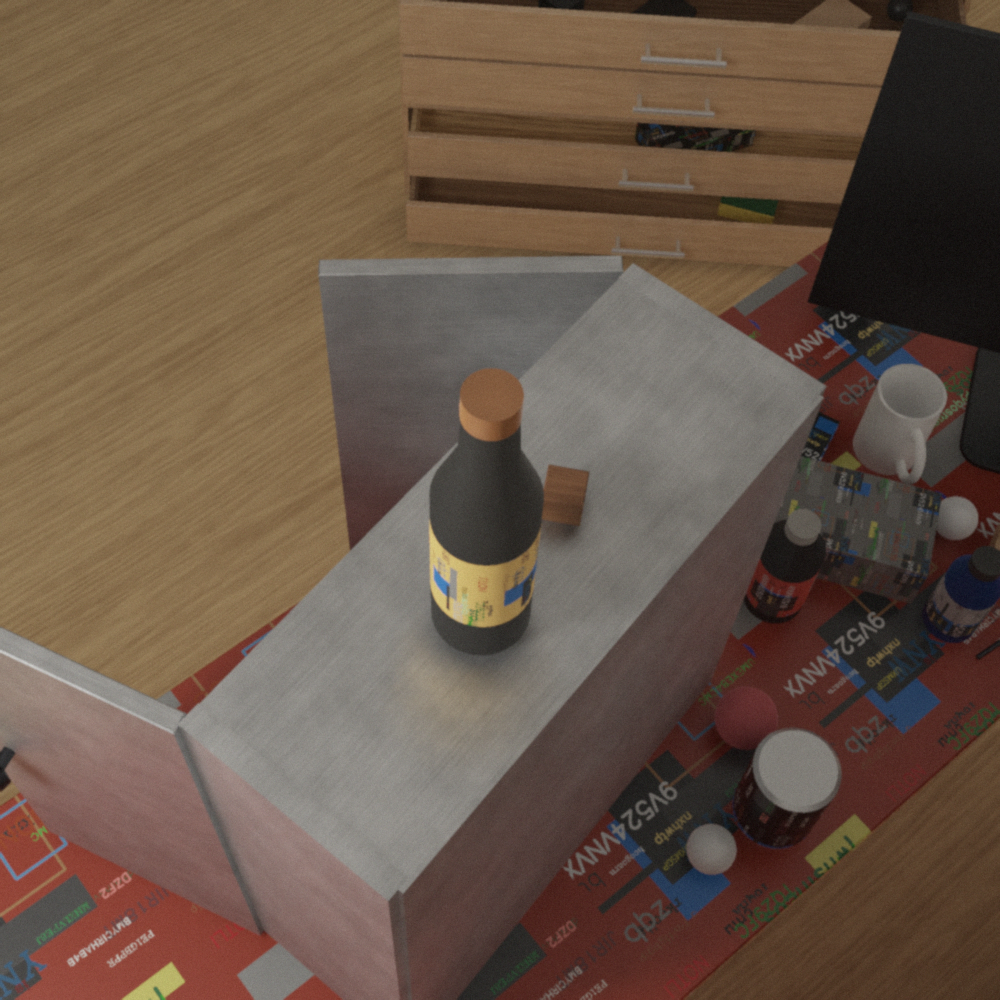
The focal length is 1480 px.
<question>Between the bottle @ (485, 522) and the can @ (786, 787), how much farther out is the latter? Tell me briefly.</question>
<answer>Along the optical axis, the can @ (786, 787) is offset behind the bottle @ (485, 522) by 1.6 ft.</answer>
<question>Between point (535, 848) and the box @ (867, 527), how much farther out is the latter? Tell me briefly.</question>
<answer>Along the optical axis, the box @ (867, 527) is offset behind point (535, 848) by 1.0 ft.</answer>
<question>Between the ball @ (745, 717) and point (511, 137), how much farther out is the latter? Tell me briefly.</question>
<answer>Along the optical axis, point (511, 137) is offset behind the ball @ (745, 717) by 4.2 ft.</answer>
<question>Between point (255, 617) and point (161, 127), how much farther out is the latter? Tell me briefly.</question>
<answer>Along the optical axis, point (161, 127) is offset behind point (255, 617) by 1.6 ft.</answer>
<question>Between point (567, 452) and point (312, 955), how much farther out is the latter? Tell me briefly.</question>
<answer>Along the optical axis, point (312, 955) is offset behind point (567, 452) by 0.7 ft.</answer>
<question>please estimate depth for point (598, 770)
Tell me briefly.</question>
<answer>The depth of point (598, 770) is 3.7 ft.</answer>
